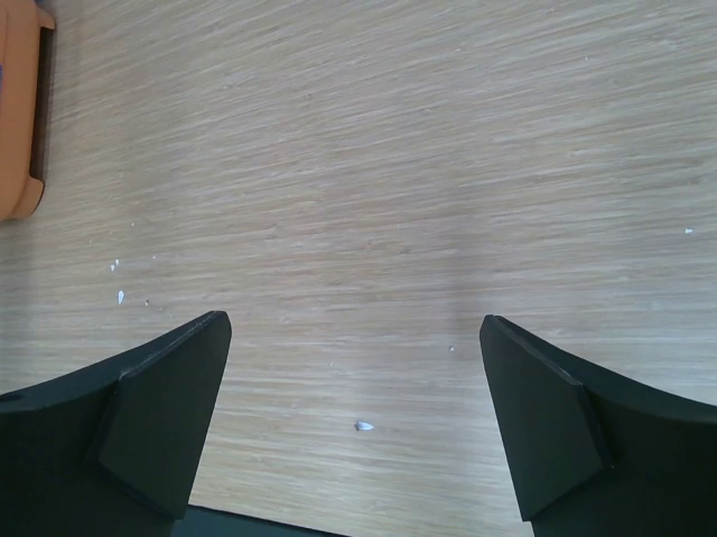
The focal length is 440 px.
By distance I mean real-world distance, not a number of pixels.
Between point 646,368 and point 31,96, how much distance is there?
2.583ft

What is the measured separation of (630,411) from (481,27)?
388 millimetres

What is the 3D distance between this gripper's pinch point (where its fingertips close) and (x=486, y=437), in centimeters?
24.1

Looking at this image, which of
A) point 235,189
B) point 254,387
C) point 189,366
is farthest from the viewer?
point 235,189

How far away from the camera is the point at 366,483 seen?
374mm

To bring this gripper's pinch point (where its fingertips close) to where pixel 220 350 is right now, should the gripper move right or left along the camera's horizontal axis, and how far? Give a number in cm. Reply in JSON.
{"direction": "left", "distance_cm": 4.2}

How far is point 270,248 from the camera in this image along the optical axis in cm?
44.2

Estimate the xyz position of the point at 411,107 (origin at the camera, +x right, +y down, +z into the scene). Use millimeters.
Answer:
(46, -144, 393)

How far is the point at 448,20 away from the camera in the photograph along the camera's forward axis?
0.386m

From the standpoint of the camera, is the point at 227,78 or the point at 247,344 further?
the point at 227,78

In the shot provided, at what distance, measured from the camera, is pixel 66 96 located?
621 millimetres

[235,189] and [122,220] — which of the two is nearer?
[235,189]

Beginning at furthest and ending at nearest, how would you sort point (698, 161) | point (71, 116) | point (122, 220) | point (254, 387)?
1. point (71, 116)
2. point (122, 220)
3. point (254, 387)
4. point (698, 161)

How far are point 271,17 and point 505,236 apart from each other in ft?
1.150

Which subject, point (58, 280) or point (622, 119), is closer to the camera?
point (622, 119)

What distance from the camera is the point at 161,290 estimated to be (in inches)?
19.71

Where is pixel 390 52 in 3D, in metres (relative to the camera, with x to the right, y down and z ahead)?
(0.028, -0.202, 0.408)

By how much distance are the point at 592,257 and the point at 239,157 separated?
0.355m

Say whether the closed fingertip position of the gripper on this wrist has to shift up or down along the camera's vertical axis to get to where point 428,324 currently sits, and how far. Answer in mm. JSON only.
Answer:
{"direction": "down", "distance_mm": 30}

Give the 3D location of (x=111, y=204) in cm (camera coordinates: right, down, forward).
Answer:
(-31.7, -8.1, 55.5)

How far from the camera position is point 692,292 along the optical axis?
29.1cm

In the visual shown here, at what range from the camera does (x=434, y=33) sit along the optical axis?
0.391 m

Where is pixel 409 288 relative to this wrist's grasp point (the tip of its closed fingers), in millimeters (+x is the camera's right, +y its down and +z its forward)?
(45, -1, 227)

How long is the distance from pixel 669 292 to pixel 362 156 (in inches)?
10.49

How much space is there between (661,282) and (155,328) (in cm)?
49.1

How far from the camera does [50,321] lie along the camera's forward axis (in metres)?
0.582

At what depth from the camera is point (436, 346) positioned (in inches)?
14.20
